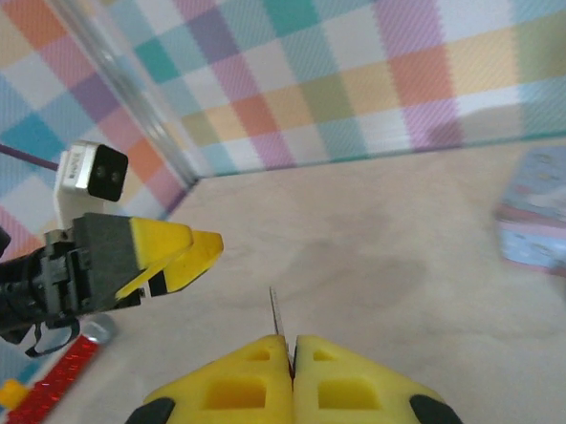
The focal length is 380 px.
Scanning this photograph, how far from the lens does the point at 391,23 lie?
565 millimetres

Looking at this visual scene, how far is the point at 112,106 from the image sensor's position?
0.877 meters

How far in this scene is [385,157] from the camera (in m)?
0.727

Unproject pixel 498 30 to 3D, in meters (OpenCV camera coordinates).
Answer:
(0.296, -0.250, 0.512)

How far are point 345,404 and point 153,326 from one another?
2.011 feet

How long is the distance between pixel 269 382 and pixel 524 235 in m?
0.400

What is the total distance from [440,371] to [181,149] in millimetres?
815

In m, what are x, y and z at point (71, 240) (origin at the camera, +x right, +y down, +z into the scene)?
(-0.146, 0.019, 0.257)

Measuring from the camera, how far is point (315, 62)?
2.171ft

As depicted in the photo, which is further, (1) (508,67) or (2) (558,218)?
(1) (508,67)

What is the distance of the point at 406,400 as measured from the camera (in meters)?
0.062

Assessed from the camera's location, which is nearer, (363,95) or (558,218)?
(558,218)

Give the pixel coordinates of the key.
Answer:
(278, 317)

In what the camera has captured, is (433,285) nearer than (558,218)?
No

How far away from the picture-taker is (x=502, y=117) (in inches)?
23.11

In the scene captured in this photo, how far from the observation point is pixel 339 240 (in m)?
0.581

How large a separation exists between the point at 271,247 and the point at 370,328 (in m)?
0.247

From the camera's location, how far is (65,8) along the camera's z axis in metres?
0.787
